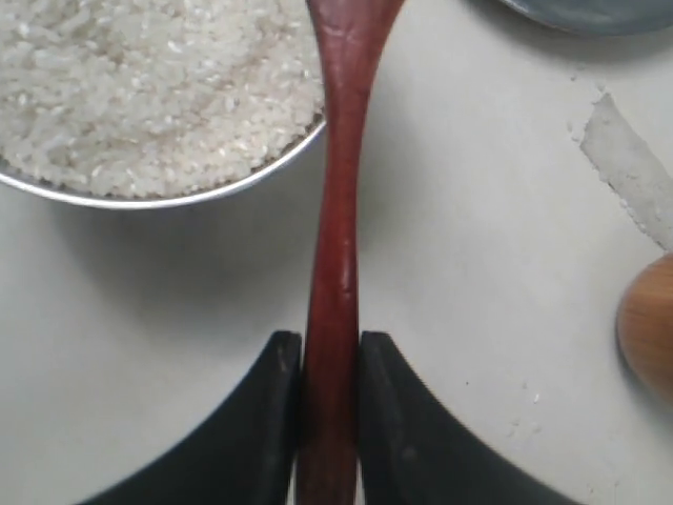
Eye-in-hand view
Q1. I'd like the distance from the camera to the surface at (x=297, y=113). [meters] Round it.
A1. 0.16 m

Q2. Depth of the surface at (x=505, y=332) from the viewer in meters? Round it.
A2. 0.24 m

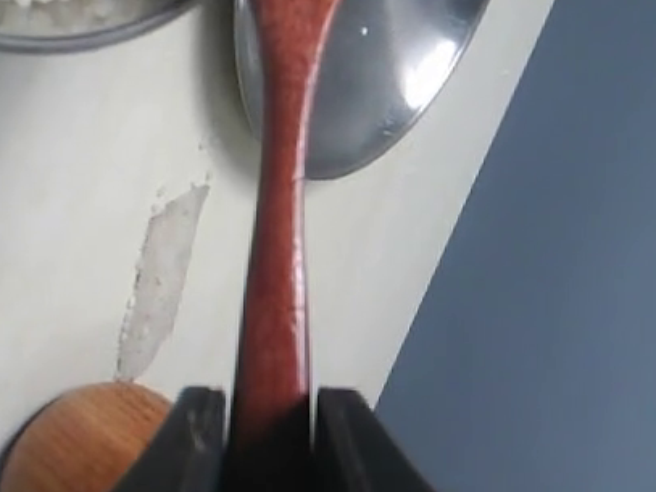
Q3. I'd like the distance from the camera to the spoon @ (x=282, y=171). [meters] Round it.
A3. 0.11 m

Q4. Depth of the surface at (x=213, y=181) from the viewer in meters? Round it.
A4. 0.30 m

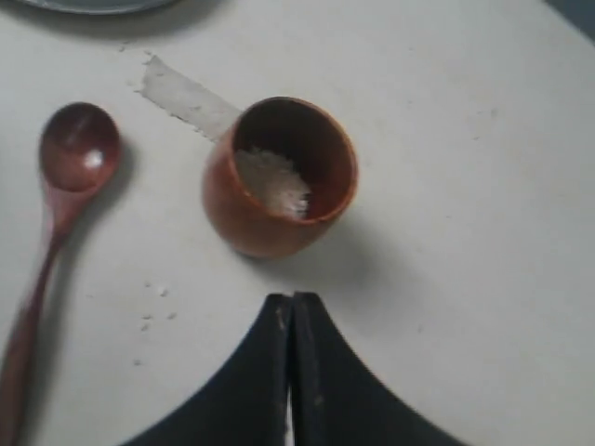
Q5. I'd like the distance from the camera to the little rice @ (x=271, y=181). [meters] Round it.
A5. 0.27 m

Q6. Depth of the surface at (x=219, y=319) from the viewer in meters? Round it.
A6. 0.26 m

